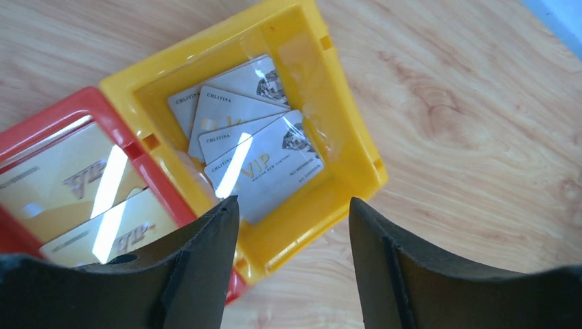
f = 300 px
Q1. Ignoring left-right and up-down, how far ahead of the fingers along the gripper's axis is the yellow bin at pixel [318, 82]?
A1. The yellow bin at pixel [318, 82]: 8.7 centimetres.

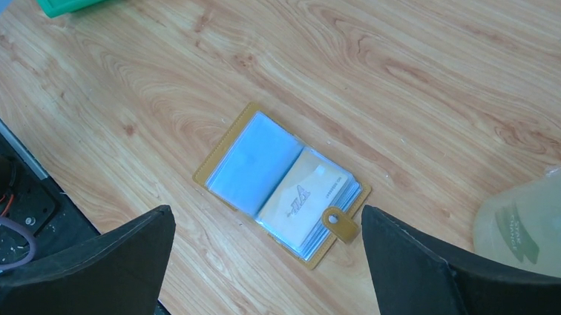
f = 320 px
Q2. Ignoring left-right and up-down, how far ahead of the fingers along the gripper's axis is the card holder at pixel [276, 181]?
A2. The card holder at pixel [276, 181]: 12.7 centimetres.

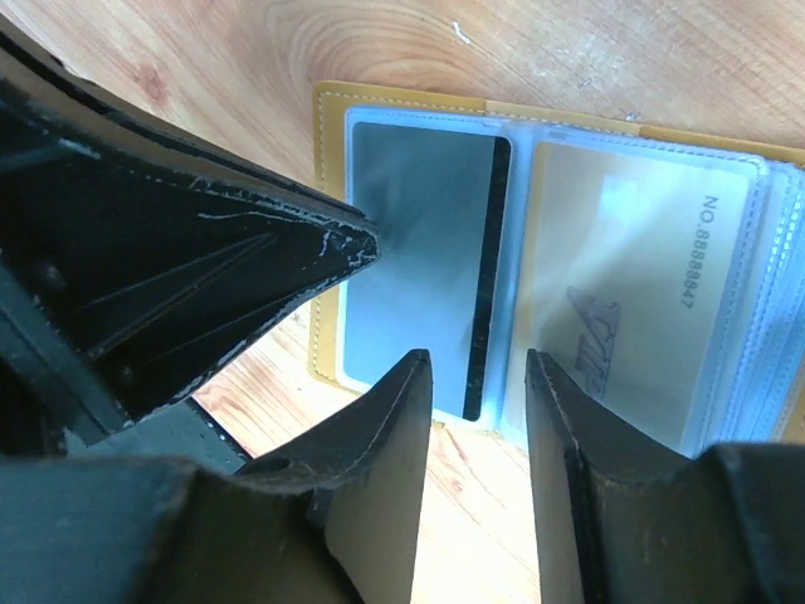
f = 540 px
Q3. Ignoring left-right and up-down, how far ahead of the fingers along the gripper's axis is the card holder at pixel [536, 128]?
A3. The card holder at pixel [536, 128]: 3.8 centimetres.

